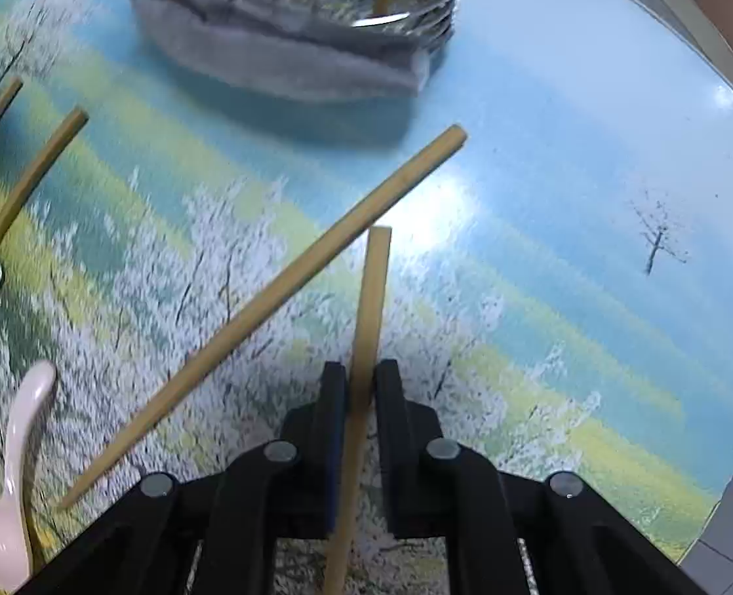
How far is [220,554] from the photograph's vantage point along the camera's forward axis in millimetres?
50

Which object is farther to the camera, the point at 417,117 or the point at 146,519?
the point at 417,117

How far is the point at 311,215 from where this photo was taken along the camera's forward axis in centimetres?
13.3

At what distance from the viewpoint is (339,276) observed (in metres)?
0.132

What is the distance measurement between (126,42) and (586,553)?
238 mm

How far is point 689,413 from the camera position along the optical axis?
0.415 feet

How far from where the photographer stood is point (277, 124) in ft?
0.441

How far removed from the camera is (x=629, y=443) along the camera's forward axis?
127 mm

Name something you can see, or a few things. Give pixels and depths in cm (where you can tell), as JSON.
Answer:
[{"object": "long loose chopstick", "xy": [269, 310], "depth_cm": 13.1}, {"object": "folded grey cloth", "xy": [275, 48], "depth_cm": 9.7}, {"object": "pink spoon", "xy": [13, 474]}]

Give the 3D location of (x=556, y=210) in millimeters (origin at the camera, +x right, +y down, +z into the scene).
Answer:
(69, -31, 131)

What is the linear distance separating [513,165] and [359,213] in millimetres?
58

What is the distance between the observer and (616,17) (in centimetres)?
13.3

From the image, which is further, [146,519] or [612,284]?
[612,284]

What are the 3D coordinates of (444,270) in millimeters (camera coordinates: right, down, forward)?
(26, -9, 131)

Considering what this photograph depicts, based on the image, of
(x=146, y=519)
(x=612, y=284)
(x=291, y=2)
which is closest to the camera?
(x=146, y=519)

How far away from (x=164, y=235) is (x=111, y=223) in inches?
1.06

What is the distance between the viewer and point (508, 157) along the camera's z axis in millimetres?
132

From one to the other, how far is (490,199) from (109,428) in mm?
169
